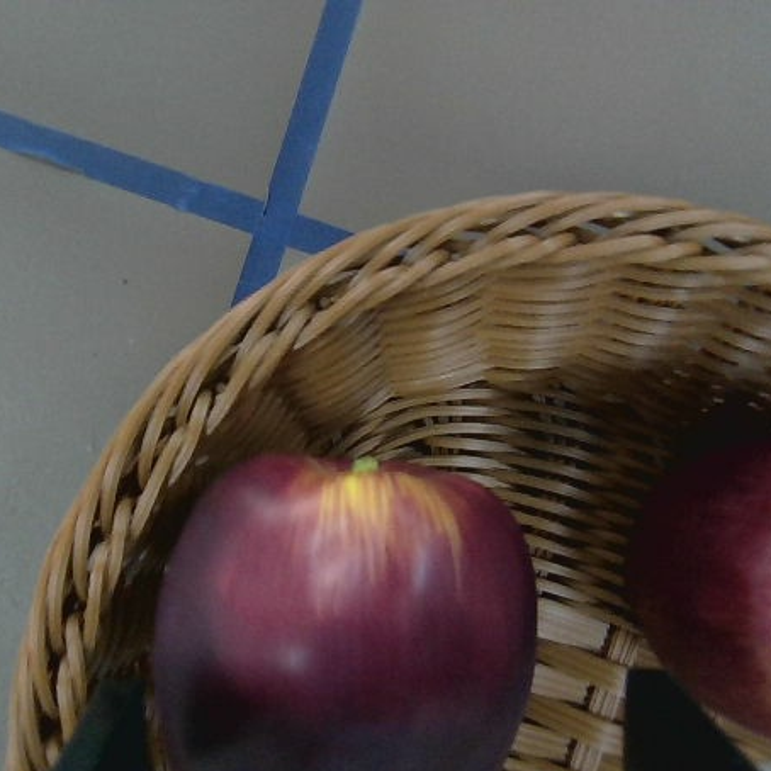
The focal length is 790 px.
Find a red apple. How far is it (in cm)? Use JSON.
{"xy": [345, 619], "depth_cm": 14.0}
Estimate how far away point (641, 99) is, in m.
0.23
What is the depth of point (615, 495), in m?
0.23
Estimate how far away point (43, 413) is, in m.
0.23
